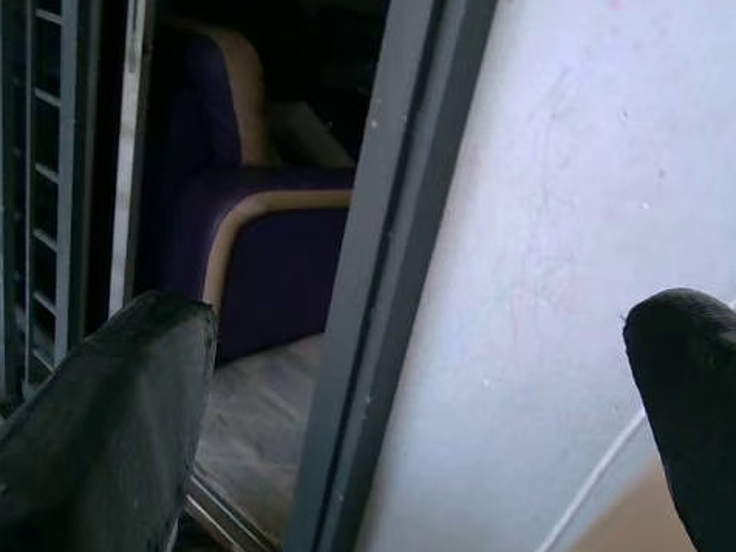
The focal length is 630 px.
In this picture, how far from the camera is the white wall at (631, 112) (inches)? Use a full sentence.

In this image, the depth of the white wall at (631, 112) is roughly 19.4 inches.

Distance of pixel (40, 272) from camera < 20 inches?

no

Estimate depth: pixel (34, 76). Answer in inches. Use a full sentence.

Pixel (34, 76) lies at roughly 43.2 inches from the camera.

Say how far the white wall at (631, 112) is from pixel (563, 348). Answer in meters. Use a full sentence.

distance from the white wall at (631, 112) to pixel (563, 348) is roughly 0.211 meters

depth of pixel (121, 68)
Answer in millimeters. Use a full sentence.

The camera sees pixel (121, 68) at a depth of 1155 millimeters.

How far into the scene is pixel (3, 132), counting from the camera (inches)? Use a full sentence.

Pixel (3, 132) sits 44.6 inches from the camera.

